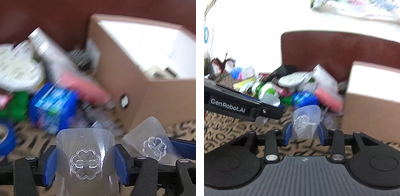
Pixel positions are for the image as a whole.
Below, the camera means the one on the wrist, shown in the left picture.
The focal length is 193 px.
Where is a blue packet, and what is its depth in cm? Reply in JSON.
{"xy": [54, 106], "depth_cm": 26.9}
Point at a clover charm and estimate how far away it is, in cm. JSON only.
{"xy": [86, 163], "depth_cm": 12.8}
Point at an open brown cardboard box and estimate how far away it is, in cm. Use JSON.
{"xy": [175, 94], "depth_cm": 28.4}
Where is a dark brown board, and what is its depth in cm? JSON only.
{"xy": [51, 3], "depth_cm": 39.2}
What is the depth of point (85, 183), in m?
0.123
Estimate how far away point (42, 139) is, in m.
0.287
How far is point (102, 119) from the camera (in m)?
0.324
